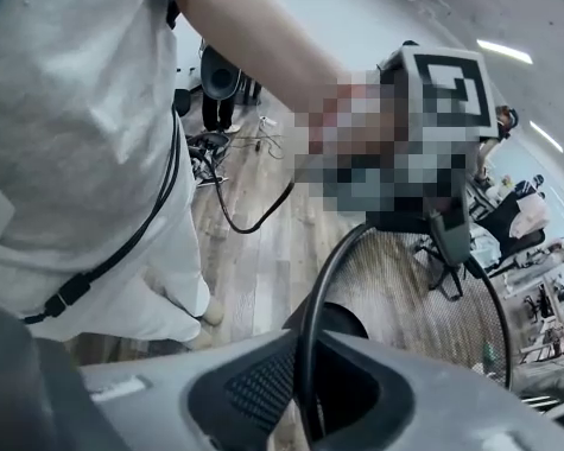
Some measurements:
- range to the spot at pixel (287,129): 2.246 m
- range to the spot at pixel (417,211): 0.130 m
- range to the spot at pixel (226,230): 1.154 m
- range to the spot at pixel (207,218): 1.180 m
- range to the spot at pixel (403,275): 1.243 m
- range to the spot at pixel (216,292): 0.913 m
